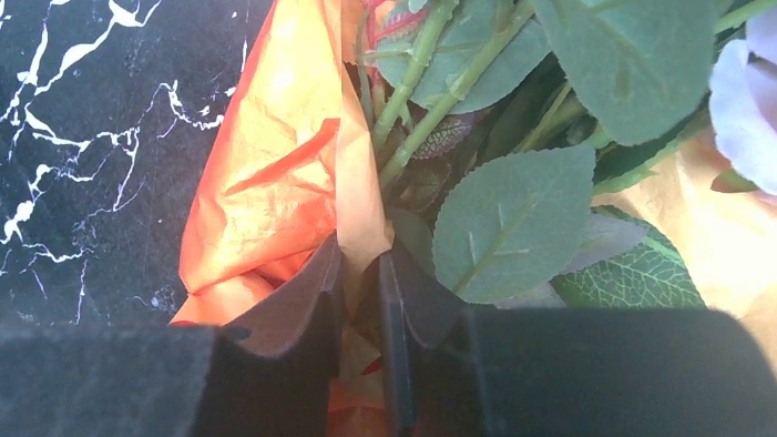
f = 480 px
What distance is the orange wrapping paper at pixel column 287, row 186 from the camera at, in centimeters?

The z-distance from the camera to the orange wrapping paper at pixel column 287, row 186 is 14.0 centimeters.

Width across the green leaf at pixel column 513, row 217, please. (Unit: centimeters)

Side to side, the width of the green leaf at pixel column 513, row 217 is about 3.3 centimeters.

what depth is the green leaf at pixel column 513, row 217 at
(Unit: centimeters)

The green leaf at pixel column 513, row 217 appears at a camera distance of 10.7 centimeters.

